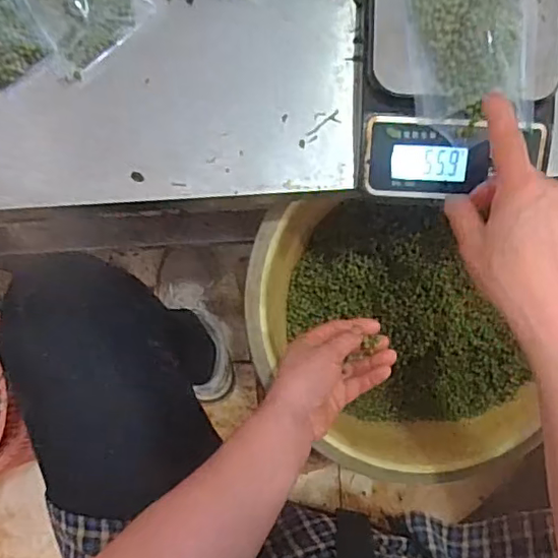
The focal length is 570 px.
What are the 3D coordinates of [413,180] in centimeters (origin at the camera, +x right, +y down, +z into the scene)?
(11.2, -7.6, 48.5)

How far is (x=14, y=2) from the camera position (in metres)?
0.525

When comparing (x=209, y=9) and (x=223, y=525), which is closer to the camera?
(x=223, y=525)

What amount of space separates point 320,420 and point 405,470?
170mm

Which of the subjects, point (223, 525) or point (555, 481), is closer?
point (555, 481)

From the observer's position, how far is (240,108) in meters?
0.522

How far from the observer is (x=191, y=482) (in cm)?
41.2

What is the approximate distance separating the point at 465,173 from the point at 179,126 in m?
0.241

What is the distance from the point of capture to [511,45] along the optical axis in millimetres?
438

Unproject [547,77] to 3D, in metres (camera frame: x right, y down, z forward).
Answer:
(0.206, -0.148, 0.459)

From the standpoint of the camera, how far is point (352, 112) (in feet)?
1.696

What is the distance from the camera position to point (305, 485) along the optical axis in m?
0.882

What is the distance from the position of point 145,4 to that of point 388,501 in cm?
74.5

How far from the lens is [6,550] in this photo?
3.058 feet

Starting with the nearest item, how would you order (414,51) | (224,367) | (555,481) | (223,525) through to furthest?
(555,481) < (223,525) < (414,51) < (224,367)

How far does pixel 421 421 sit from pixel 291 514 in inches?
10.08

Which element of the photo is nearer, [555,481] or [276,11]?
[555,481]

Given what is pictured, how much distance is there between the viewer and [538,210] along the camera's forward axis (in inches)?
14.12

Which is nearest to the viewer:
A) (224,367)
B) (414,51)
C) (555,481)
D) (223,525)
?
(555,481)

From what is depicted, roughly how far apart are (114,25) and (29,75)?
8.2 centimetres

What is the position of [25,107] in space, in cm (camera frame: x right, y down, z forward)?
(-21.0, -13.7, 53.3)

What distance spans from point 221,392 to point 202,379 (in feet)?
0.223

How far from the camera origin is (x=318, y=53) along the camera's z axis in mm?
531
